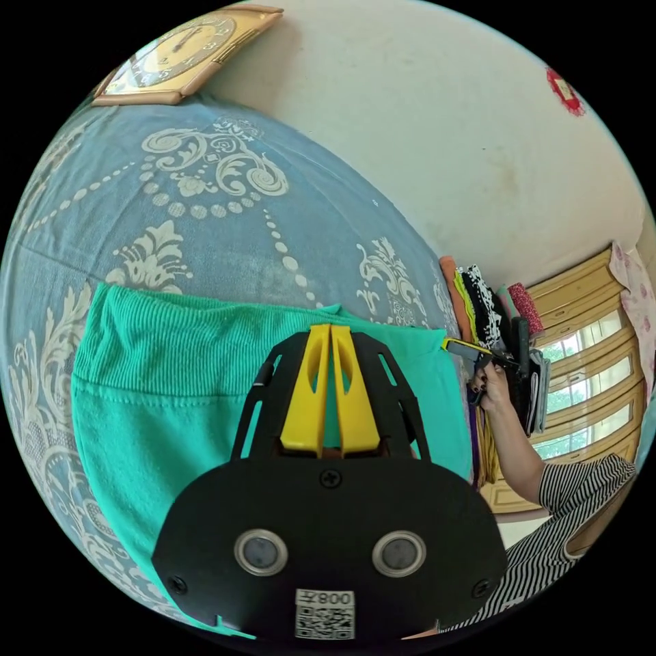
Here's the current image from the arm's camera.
1. Say the depth of the spot at (165, 262). Report lengths in metres. Answer in JSON.
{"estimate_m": 0.153}
2. How far does the camera sit from the spot at (415, 317)? Report lengths in metres. Answer in JSON.
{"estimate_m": 0.510}
3. Depth to the spot at (330, 195), please. Report lengths in metres. Answer in JSON.
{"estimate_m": 0.409}
4. The spot at (429, 322) is how far from the camera? Report lengths in metres. Answer in JSON.
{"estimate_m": 0.583}
